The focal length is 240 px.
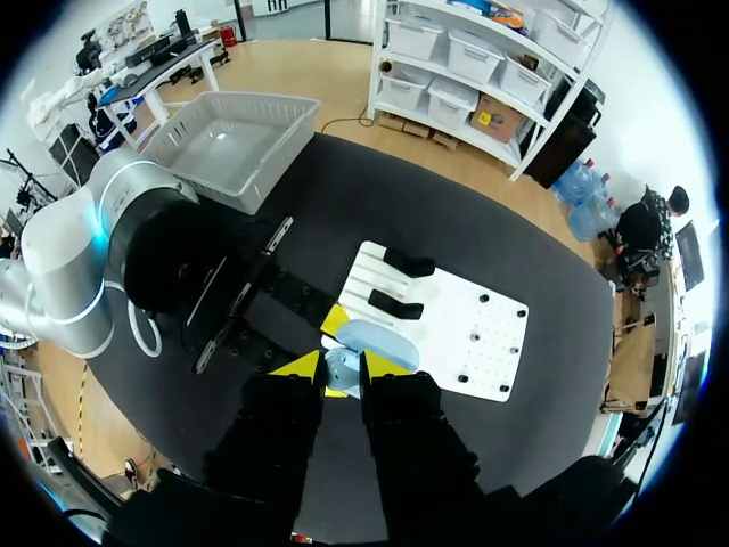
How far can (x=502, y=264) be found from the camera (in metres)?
0.347

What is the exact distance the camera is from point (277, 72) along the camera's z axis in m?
1.859

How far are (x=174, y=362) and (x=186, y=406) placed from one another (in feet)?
0.225

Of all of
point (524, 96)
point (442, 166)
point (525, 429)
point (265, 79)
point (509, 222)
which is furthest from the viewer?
point (265, 79)

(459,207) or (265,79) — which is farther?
(265,79)

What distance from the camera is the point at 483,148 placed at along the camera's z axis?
1317mm

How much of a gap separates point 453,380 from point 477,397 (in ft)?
0.177

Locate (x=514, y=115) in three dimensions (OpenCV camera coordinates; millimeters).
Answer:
(1056, -971, 1054)

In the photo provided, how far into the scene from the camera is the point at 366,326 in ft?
0.401

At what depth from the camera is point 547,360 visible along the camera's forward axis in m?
0.289

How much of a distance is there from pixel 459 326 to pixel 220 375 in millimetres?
339

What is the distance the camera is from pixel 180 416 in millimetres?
242

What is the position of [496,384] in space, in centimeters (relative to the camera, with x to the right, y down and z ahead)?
(21.3, 17.3, 27.4)

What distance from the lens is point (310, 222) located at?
359 millimetres

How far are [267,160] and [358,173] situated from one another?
0.525 ft

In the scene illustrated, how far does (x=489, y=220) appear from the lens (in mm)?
375

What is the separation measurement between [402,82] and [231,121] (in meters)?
1.218

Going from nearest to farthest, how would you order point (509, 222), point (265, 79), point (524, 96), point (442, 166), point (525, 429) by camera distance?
point (525, 429) → point (509, 222) → point (524, 96) → point (442, 166) → point (265, 79)

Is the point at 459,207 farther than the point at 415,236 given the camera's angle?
Yes

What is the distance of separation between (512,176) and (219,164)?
5.898 ft

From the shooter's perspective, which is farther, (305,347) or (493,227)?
(493,227)

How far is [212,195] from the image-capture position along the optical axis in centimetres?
34.4

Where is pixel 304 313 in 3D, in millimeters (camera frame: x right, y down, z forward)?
(-28, 29, 144)
